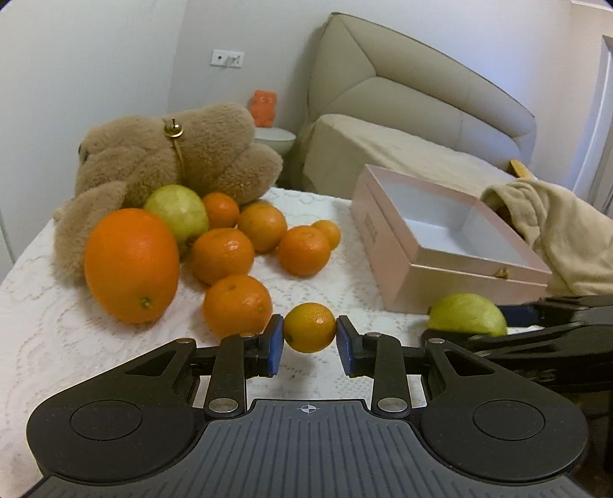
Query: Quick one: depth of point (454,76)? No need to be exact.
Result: Point (454,76) has a depth from the camera of 1255mm.
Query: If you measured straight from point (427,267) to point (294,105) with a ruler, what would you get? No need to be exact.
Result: The distance separating point (427,267) and point (294,105) is roughly 1479mm.
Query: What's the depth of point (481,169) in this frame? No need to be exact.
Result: The depth of point (481,169) is 1103mm.
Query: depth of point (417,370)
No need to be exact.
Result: Point (417,370) has a depth from the camera of 90mm.
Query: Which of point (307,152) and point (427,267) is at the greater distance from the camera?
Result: Between point (307,152) and point (427,267), the object deeper in the scene is point (307,152).
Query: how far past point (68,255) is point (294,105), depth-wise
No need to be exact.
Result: Relative to the camera, point (294,105) is deeper than point (68,255) by 1267mm.
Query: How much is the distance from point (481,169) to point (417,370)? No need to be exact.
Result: Straight-line distance, point (481,169) to point (417,370): 1338mm.
